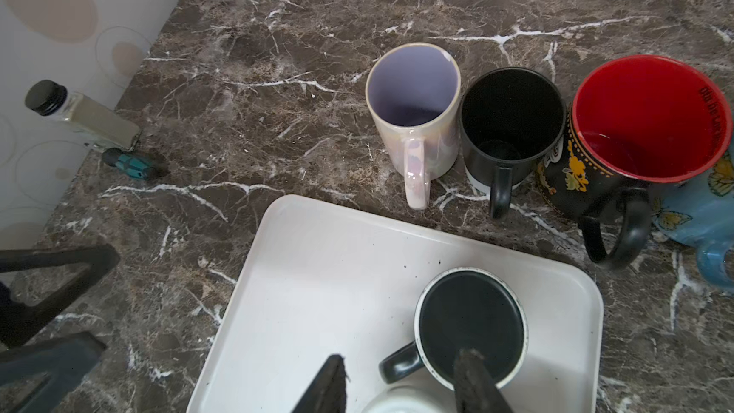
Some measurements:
If the image is turned a quarter turn clockwise, does the black mug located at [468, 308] end up higher or lower than the handle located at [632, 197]? Higher
Reading the image from left to right, which do you come to first, the handle or the black mug? The black mug
